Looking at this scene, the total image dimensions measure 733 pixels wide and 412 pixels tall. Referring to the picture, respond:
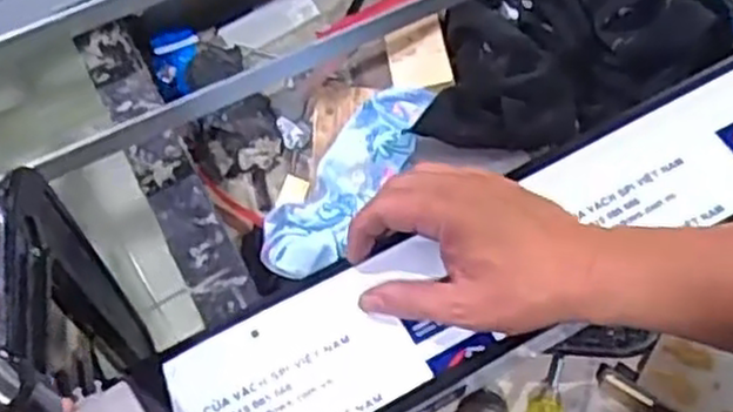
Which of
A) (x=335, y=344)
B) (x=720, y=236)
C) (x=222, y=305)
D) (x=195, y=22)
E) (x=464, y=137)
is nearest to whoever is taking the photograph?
(x=720, y=236)

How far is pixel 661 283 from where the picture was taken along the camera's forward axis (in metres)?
0.464

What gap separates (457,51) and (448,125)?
0.087 meters

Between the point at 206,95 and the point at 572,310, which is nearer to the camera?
the point at 572,310

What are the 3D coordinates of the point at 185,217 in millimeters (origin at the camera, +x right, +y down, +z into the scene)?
(-130, 8, 628)

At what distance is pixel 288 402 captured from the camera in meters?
0.512

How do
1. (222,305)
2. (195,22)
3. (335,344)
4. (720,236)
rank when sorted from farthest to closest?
(195,22) → (222,305) → (335,344) → (720,236)

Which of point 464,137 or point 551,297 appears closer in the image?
point 551,297

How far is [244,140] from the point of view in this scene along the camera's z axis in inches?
28.44

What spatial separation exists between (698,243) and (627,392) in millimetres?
215

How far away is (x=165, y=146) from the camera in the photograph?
2.138ft

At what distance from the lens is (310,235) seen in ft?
2.158

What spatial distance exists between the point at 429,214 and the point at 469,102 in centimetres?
23.3

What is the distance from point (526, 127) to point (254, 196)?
23.2 centimetres

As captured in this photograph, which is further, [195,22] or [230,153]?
[195,22]

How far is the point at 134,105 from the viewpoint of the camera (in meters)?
0.672

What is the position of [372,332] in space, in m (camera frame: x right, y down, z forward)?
(0.004, 0.076, 0.531)

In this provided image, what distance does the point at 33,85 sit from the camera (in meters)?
1.699

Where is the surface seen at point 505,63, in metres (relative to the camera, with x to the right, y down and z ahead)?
(0.115, -0.118, 0.727)

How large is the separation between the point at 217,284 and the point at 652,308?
286mm

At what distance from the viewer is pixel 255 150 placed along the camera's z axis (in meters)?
0.726

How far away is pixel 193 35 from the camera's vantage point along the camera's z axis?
2.647 feet

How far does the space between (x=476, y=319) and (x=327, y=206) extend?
0.700 ft
